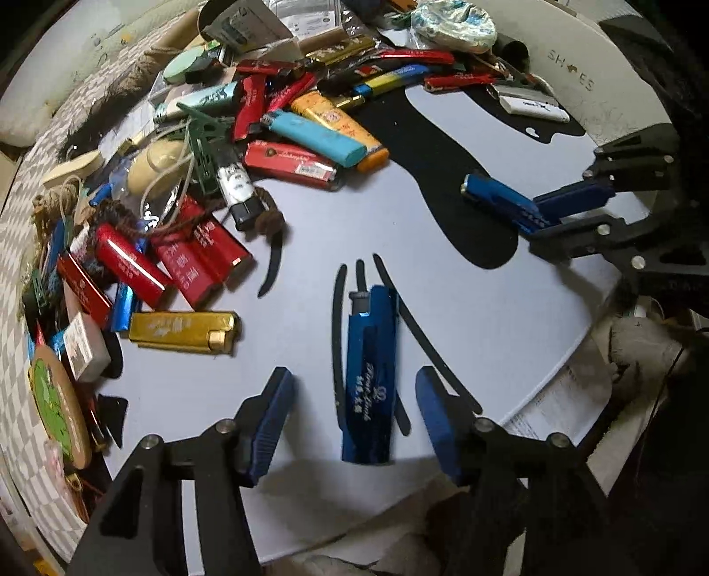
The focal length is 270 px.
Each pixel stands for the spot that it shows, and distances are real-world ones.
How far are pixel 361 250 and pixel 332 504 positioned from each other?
0.393 ft

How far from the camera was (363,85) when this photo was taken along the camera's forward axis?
0.15 metres

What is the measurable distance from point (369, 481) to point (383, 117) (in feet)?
0.70

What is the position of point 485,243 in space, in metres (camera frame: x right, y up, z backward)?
(0.069, 0.032, -0.127)

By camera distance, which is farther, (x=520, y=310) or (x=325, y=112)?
(x=325, y=112)

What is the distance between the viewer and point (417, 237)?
0.417ft

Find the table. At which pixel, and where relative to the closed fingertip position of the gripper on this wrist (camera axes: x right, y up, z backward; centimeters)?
[310, 248], offset (-2.0, 6.2, 0.1)

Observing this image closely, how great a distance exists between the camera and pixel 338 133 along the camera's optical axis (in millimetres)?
132

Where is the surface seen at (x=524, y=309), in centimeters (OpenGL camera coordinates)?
(8.6, -0.2, -11.7)

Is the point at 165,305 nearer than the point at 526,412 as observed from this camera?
No

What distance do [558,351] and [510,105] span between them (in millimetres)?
186

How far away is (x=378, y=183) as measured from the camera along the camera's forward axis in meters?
0.14

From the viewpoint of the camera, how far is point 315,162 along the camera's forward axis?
0.446ft

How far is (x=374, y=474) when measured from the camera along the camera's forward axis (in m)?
0.10

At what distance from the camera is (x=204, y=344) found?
11.4cm

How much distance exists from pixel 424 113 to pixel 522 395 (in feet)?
0.61

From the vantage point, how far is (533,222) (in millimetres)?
121

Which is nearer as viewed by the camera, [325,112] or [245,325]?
[245,325]
